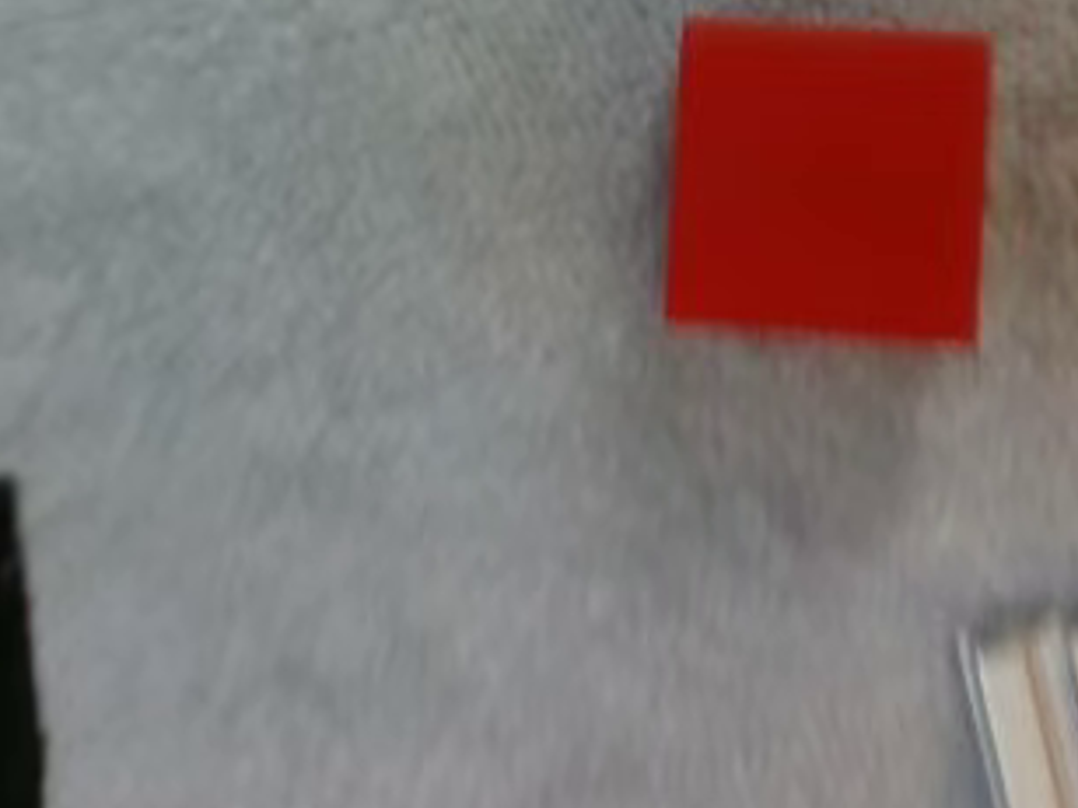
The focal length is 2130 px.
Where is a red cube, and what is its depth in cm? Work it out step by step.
Location: (827, 180)
Edges: (668, 172), (986, 192)
Apparent size = √((986 − 668)² + (192 − 172)²) = 319 px
Actual size ≈ 4.0 cm
Distance from the camera = focal length × actual size / apparent size = 2130 × 4.0 / 319 = 26.7 cm
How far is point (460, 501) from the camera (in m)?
0.31
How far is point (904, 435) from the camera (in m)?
0.31
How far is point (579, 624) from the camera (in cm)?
31.0
